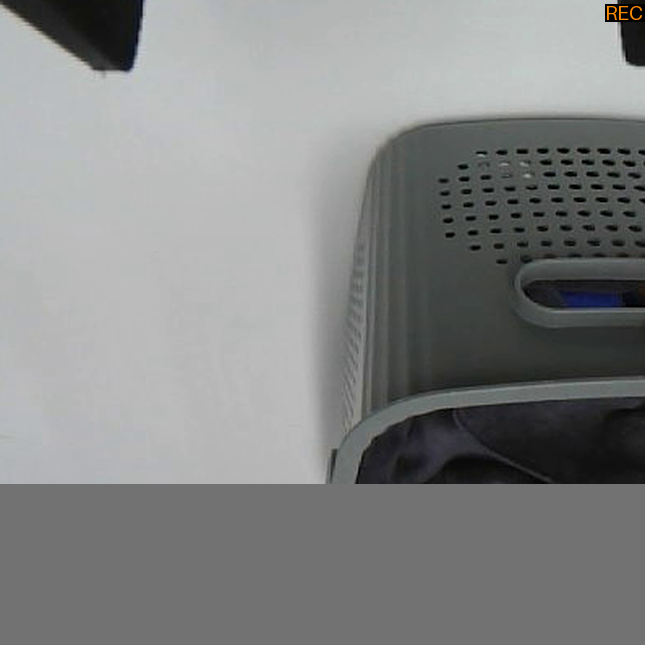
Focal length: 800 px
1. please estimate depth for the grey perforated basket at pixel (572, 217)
353 millimetres.
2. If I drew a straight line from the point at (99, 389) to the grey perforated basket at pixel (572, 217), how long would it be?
392 millimetres.
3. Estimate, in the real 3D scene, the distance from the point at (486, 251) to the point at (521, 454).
151 millimetres.
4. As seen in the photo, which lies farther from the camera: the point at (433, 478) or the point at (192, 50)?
The point at (433, 478).
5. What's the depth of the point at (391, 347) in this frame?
318 millimetres.
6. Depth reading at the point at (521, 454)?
436 millimetres.
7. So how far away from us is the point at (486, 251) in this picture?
342 millimetres.
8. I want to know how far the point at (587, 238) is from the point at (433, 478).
256 millimetres.
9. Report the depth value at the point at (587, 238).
341 millimetres.
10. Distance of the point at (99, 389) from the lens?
606 millimetres.
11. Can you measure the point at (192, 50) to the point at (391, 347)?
190 millimetres.
